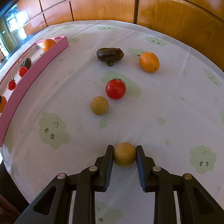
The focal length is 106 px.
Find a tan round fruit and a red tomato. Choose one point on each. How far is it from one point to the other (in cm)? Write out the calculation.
Tan round fruit: at (124, 154), depth: about 10.4 cm
Red tomato: at (115, 89), depth: about 13.2 cm
Offset in the image plane: about 7.5 cm
Depth offset = 13.2 - 10.4 = 2.8 cm
Straight-line distance = sqrt(offset in the image plane^2 + depth offset^2) = sqrt(7.5^2 + 2.8^2) = 8.0 cm
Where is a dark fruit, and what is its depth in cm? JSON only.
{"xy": [110, 54], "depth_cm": 14.7}
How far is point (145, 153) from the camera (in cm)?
12.3
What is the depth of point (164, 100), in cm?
15.2
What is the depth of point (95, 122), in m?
0.13
